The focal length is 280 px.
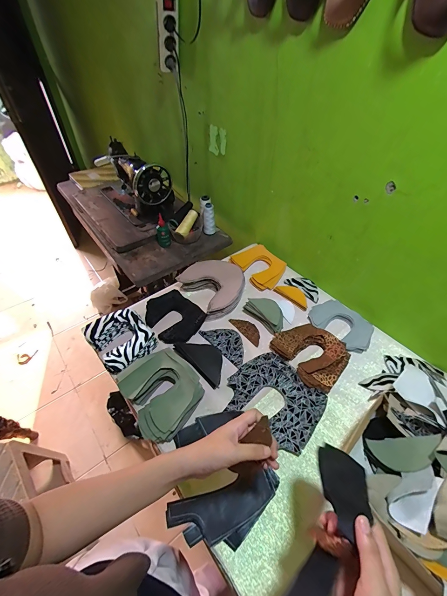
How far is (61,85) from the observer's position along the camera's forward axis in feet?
5.143

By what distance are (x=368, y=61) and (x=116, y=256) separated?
83.9 cm

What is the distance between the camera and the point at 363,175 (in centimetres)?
58.6

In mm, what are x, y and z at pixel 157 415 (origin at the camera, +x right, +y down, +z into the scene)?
(-130, 229, 544)

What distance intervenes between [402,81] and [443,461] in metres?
0.619

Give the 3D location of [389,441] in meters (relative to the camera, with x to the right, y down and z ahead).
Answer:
(0.289, 0.250, 0.485)

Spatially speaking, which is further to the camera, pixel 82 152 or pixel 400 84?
pixel 82 152

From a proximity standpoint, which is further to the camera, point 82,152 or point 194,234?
point 82,152

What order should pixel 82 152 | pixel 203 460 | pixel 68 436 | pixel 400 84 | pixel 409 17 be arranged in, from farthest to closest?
pixel 82 152 > pixel 68 436 > pixel 400 84 > pixel 409 17 > pixel 203 460

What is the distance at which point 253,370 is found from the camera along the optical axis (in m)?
0.639

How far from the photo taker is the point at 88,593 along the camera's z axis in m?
0.209

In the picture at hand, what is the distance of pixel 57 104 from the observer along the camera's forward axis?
1.651 m

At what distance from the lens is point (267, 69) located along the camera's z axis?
649mm

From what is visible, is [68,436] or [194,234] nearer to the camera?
[194,234]

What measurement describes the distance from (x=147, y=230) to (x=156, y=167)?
22.1 cm

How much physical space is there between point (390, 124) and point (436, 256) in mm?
266

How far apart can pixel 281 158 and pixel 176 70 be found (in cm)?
45.3

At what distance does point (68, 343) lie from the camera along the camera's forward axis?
1.572 m

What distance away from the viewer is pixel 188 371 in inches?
24.21

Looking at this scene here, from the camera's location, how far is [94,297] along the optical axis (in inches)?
64.88

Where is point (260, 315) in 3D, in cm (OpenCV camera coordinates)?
(9.9, 4.6, 73.2)

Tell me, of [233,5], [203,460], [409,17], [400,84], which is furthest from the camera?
[233,5]

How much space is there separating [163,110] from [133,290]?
3.205ft
